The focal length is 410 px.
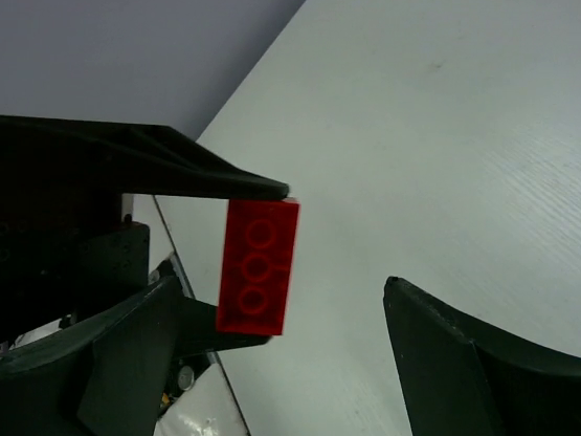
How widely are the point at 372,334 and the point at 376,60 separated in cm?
32.2

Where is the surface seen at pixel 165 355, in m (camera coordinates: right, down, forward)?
(-0.040, 0.044, 0.129)

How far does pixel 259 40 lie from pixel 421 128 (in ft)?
1.240

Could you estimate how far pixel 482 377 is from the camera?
0.075 meters

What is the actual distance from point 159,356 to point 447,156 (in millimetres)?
353

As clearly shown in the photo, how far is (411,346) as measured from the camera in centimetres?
11.5

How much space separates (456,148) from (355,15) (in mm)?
265

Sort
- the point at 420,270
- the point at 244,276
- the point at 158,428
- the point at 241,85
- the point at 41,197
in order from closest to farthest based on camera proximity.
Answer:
the point at 41,197
the point at 244,276
the point at 420,270
the point at 158,428
the point at 241,85

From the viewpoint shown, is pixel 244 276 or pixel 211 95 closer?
pixel 244 276

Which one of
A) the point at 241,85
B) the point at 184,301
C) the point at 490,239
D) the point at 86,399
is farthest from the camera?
the point at 241,85

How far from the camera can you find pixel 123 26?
0.587 metres

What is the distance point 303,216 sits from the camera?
0.493m

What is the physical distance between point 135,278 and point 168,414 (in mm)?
383

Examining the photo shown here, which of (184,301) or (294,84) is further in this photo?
(294,84)

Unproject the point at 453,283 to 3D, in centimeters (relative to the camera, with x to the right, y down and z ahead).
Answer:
(14.1, 5.7, 35.8)

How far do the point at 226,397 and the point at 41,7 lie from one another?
21.50 inches

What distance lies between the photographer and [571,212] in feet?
1.053

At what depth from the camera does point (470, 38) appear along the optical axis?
430 mm

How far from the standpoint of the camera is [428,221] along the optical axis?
392 mm

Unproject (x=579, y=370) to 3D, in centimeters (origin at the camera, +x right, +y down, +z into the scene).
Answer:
(4.5, 2.4, 6.4)

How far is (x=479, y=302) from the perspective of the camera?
339mm

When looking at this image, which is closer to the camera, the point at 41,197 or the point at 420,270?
the point at 41,197

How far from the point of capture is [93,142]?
0.494 feet
